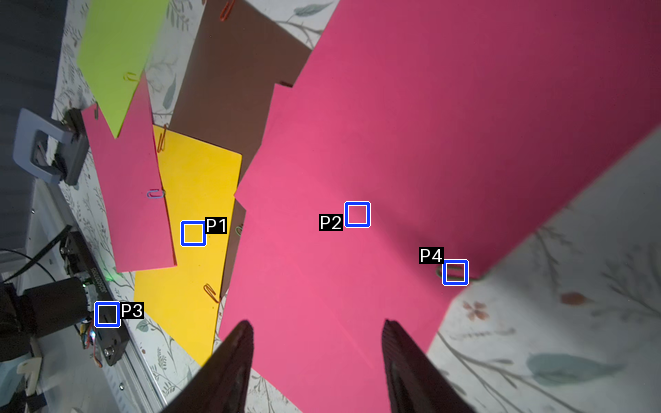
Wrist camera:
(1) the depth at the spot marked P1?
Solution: 8.9 inches
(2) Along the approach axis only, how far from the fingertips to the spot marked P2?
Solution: 2.4 inches
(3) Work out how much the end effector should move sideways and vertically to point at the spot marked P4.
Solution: Right 2.8 inches, up 0.1 inches
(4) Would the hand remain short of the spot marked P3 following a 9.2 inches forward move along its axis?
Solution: No
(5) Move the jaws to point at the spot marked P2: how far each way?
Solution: Right 0.8 inches, up 0.7 inches
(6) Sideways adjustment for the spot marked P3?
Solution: Left 11.6 inches
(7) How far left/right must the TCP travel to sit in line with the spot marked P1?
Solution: Left 4.9 inches
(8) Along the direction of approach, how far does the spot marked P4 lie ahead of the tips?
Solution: 1.2 inches
